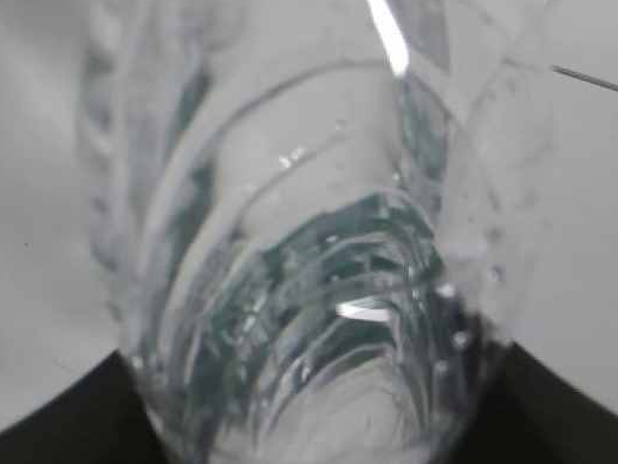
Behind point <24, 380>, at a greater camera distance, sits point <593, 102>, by 21.0 cm.
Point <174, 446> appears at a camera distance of 9.8 cm.
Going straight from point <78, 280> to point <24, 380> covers 4.8 cm.
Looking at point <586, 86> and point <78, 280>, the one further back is point <586, 86>.
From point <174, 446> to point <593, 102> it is 46.6 cm.
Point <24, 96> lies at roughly 20.0 cm from the camera.
